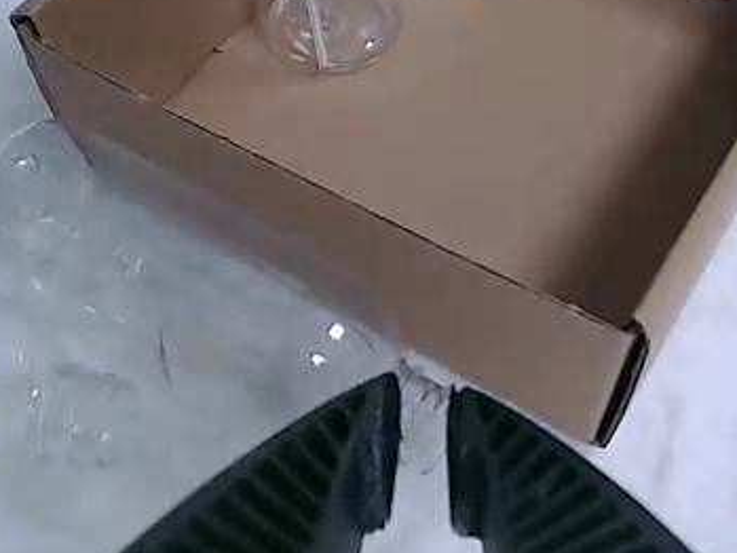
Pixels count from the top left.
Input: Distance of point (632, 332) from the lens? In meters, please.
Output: I'd say 0.169 meters.
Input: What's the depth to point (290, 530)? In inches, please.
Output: 4.2 inches or so.
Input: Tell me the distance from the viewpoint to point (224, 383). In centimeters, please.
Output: Maybe 22.6 centimeters.
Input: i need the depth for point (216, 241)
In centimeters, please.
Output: The depth is 24.5 centimeters.
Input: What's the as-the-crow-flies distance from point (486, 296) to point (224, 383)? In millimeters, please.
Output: About 71 millimeters, straight-line.
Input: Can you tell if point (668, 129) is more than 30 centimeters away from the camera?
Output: nope
